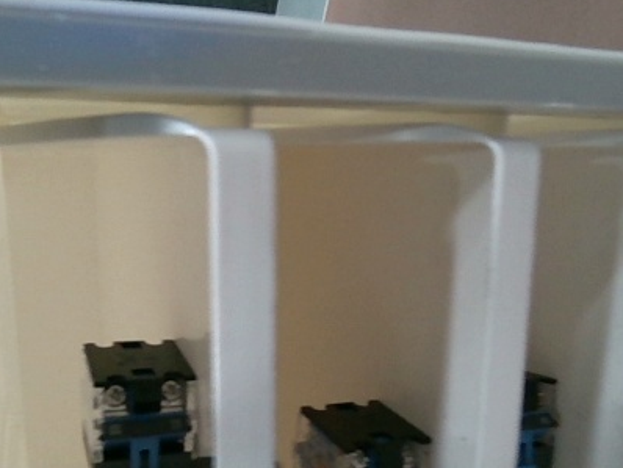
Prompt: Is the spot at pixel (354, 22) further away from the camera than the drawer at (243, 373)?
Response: yes

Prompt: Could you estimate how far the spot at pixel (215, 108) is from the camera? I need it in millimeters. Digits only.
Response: 117

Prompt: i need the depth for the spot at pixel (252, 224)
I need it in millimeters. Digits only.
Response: 111

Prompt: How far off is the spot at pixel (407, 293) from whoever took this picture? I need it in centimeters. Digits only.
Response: 18.2

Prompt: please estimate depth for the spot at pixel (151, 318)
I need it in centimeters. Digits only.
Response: 26.8

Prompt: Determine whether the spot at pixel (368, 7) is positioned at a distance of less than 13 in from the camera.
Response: no

